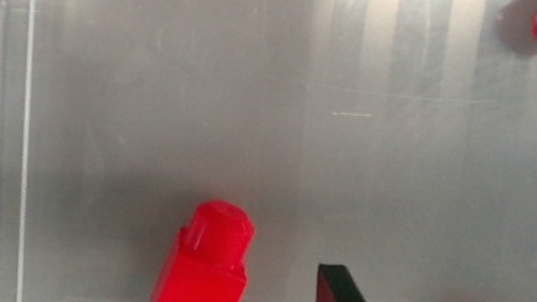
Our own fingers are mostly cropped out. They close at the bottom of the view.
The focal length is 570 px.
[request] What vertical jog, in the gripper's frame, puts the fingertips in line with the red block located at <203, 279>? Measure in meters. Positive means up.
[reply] -0.021
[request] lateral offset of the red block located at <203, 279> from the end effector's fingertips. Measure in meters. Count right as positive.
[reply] 0.017
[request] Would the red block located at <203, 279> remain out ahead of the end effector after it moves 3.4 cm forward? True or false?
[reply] True.
